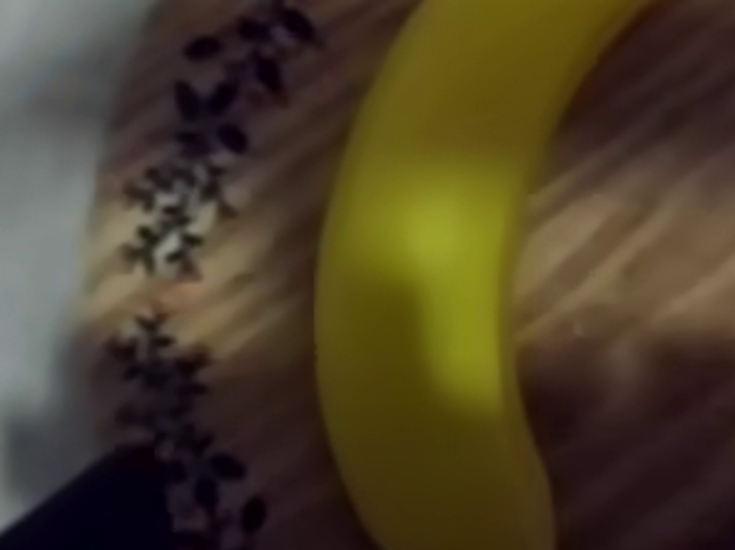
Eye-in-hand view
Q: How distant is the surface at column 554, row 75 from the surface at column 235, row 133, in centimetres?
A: about 6.4 cm
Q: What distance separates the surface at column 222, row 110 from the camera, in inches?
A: about 7.1 in
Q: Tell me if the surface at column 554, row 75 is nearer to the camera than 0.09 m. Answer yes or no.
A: no
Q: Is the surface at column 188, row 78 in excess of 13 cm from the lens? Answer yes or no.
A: yes
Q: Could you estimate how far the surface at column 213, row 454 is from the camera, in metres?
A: about 0.181 m
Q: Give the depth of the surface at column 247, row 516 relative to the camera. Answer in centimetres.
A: about 18.0 cm
